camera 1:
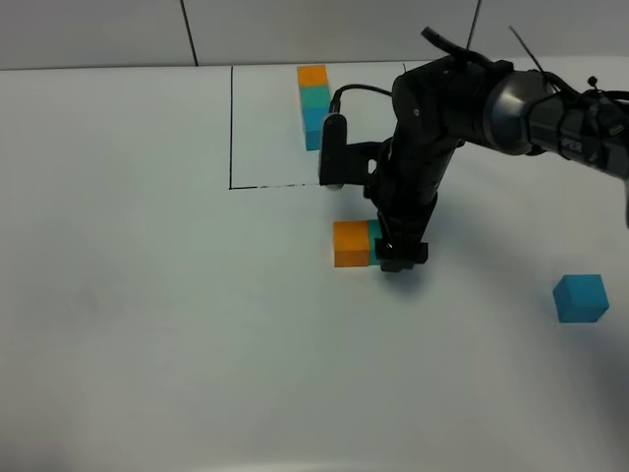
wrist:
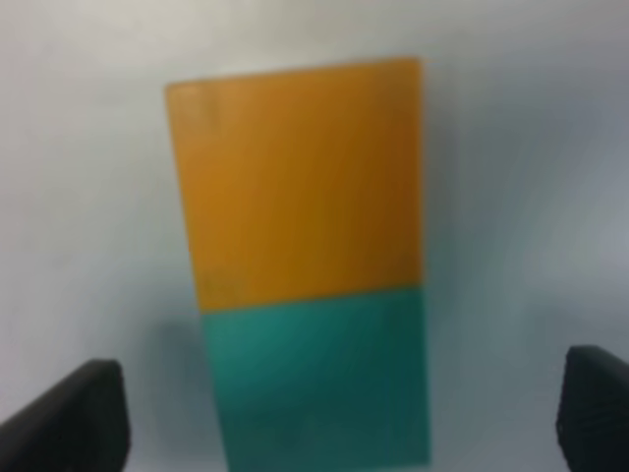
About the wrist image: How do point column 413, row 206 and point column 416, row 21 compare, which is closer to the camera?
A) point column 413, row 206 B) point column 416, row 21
A)
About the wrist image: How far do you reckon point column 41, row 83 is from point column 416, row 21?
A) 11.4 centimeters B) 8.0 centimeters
B)
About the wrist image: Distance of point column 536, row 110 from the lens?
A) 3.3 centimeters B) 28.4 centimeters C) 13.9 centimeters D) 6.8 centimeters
C)
